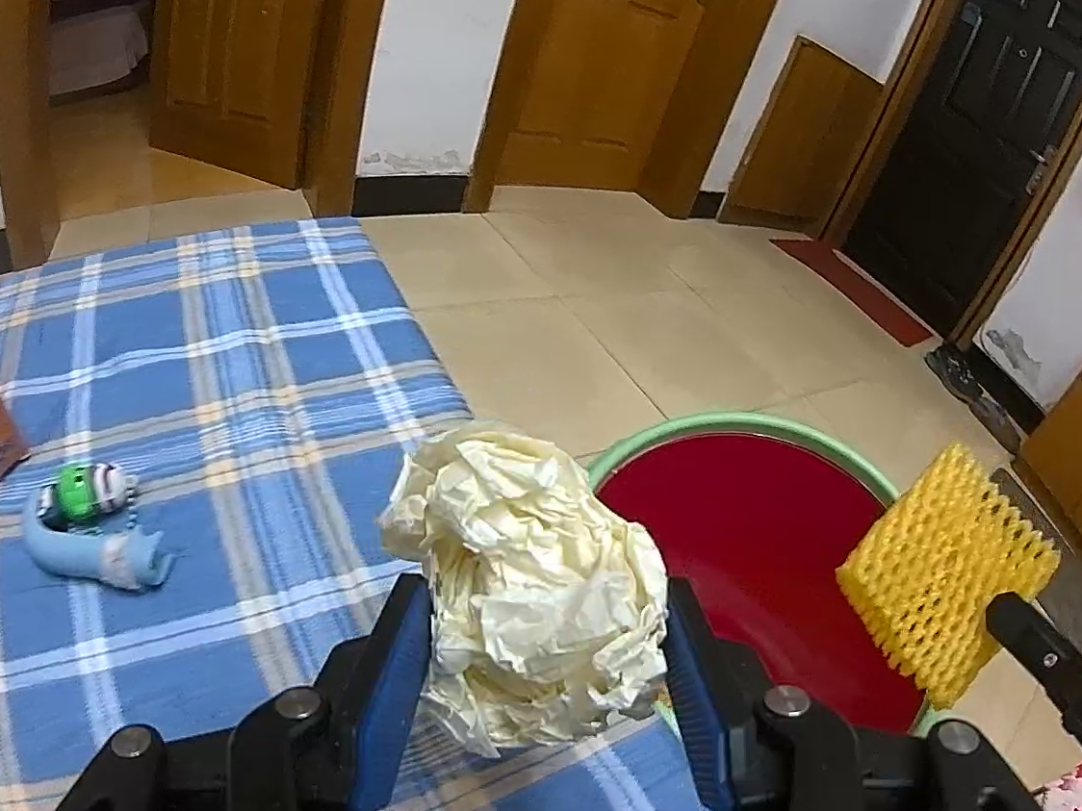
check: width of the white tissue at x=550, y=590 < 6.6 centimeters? Yes
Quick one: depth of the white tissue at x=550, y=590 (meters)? 0.10 meters or so.
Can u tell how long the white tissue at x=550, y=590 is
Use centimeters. About 6 centimeters.
